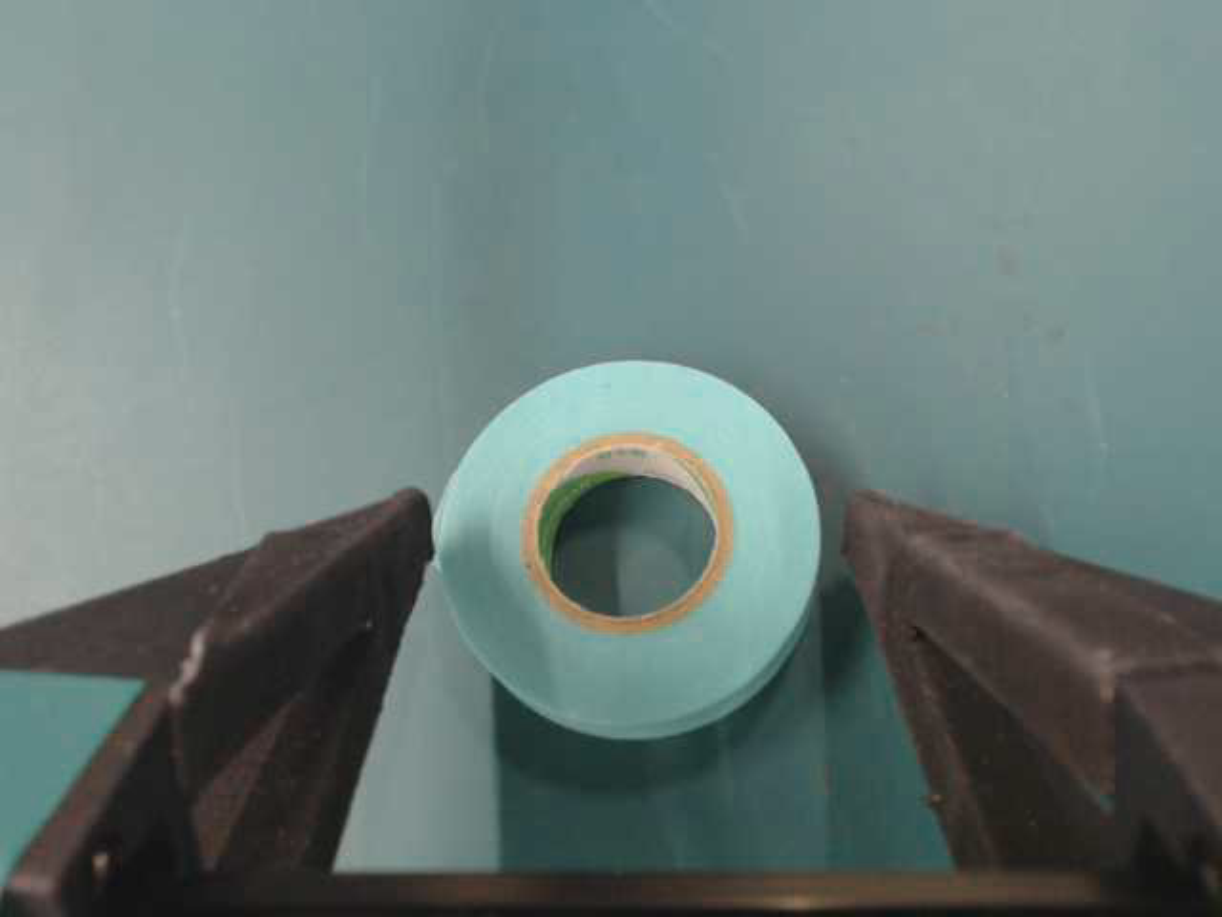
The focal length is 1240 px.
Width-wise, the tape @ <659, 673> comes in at 53 millimeters.
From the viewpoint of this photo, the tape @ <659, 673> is 166 millimeters away.
